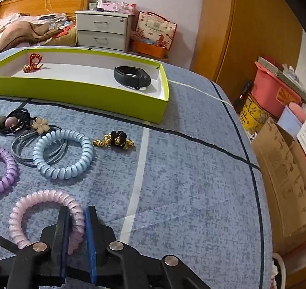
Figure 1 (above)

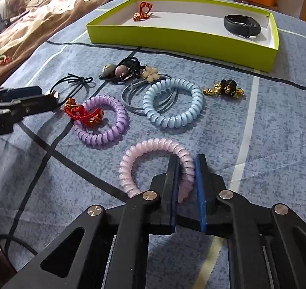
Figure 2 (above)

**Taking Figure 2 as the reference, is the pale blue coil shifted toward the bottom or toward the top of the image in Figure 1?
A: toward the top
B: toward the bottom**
B

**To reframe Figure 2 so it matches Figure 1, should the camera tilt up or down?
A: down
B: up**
B

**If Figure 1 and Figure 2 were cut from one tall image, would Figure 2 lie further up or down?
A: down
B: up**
A

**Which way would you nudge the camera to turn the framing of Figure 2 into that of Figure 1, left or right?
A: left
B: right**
B

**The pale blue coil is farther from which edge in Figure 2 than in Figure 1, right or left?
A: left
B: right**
A

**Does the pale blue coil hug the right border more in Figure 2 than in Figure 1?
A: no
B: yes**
B

